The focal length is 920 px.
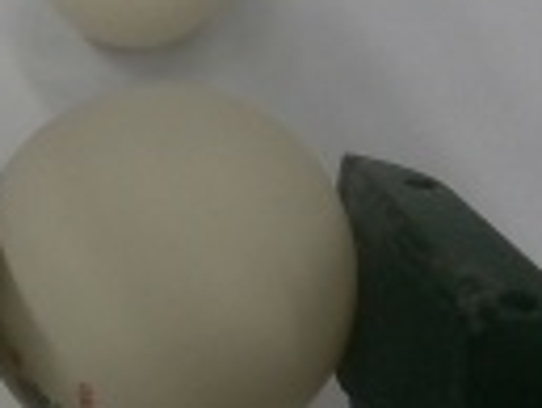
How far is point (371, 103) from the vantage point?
0.666 ft

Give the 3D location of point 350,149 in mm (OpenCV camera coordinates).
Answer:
(15, -12, 200)

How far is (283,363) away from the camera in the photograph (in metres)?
0.073

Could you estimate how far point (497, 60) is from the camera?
0.213 metres

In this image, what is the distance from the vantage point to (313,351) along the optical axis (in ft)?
0.249

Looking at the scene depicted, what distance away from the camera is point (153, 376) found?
0.069m

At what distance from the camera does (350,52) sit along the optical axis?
204 millimetres

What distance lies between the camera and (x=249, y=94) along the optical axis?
19.6 cm

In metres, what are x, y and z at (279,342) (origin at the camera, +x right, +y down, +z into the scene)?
(0.000, 0.011, 0.072)

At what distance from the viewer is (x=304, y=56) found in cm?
20.1
